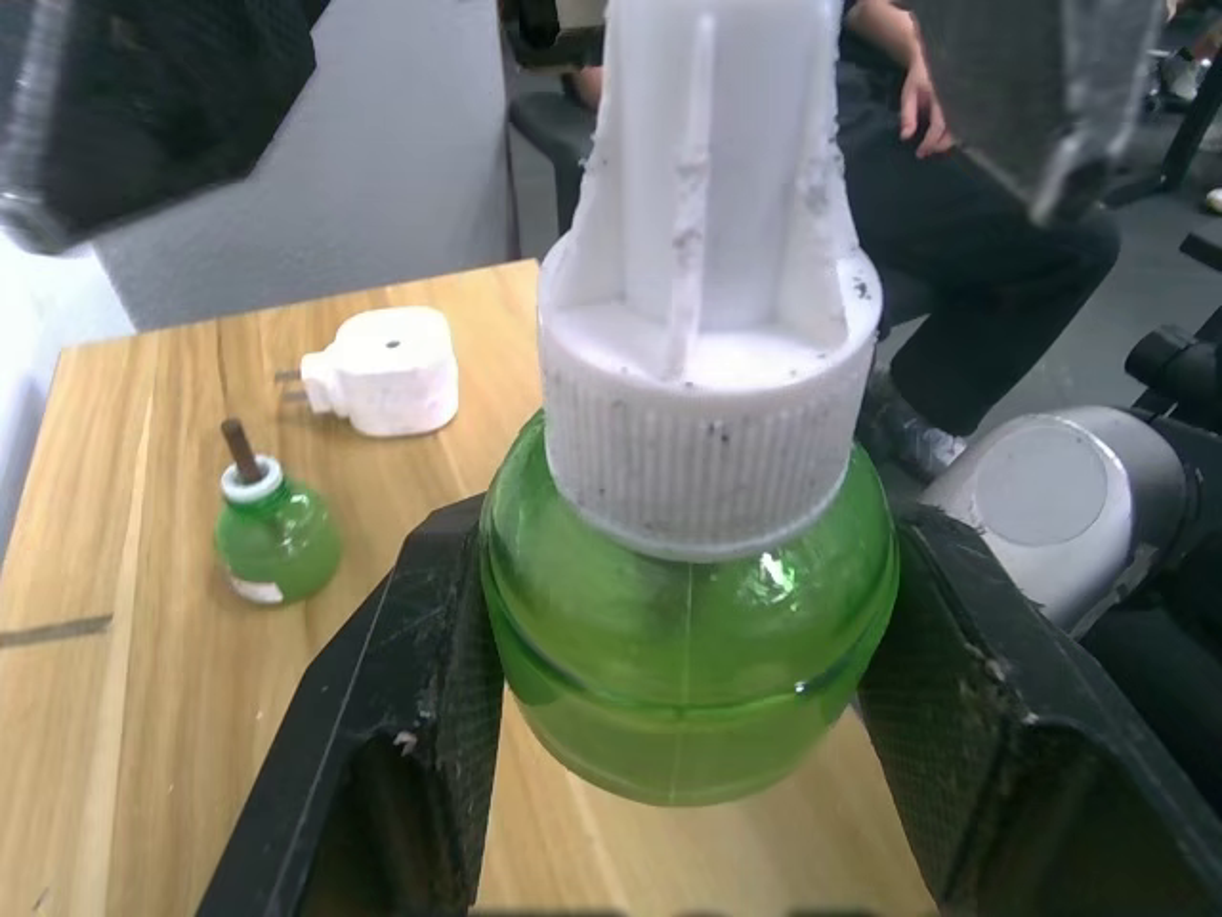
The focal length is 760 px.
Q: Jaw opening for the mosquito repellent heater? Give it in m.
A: 0.076 meters
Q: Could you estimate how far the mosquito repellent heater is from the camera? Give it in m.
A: 0.358 meters
